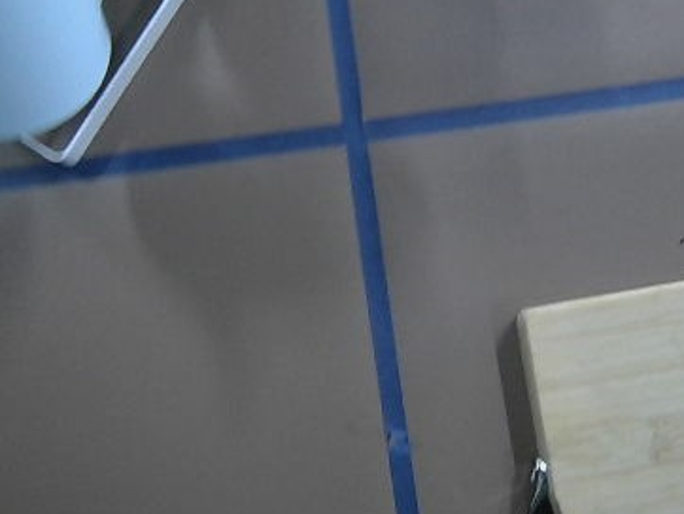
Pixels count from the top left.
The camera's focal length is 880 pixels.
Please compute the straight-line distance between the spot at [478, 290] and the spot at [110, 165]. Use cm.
About 16.6 cm
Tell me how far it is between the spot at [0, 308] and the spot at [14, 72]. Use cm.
About 13.4 cm
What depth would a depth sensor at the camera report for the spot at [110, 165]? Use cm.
About 38.4 cm
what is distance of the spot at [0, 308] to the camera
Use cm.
About 37.9 cm
